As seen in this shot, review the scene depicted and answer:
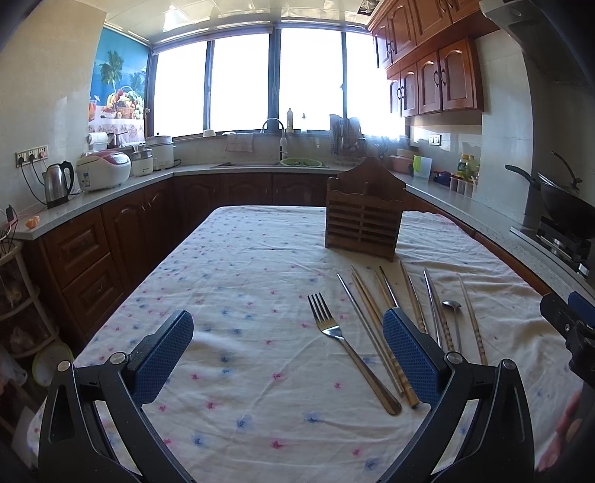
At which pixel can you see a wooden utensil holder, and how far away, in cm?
[363,219], 40.3 cm

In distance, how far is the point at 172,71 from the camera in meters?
1.666

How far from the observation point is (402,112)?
141.2 cm

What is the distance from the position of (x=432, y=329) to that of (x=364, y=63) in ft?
7.792

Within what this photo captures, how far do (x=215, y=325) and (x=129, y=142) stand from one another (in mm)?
2221

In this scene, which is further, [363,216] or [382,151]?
[382,151]

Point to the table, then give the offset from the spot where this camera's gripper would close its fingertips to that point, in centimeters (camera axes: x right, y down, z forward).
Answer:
(242, 297), offset (-5.9, 3.8, 17.2)

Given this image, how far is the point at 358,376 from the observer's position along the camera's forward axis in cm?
18.6

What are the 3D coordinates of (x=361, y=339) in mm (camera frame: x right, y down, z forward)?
(84, 107, 231)

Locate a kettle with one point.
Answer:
(58, 184)

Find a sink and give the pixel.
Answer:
(272, 164)

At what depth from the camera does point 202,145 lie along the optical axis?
185.1cm

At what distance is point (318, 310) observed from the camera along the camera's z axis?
0.280 metres

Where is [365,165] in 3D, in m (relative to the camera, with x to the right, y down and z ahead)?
(0.158, -0.158, 0.423)

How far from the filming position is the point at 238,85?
5.844 ft

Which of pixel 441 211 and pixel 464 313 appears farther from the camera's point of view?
pixel 441 211

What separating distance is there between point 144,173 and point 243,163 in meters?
0.837

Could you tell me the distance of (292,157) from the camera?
182.6cm

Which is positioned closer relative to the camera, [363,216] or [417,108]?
[363,216]

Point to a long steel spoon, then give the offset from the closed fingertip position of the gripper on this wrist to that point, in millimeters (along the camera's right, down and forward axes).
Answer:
(454, 320), offset (233, 70, 111)

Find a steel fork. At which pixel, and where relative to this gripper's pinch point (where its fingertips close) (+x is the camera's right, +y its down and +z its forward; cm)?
(335, 334), offset (5.5, 6.7, 10.9)

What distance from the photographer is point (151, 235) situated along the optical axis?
4.037 feet

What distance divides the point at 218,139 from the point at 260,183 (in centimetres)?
80.3
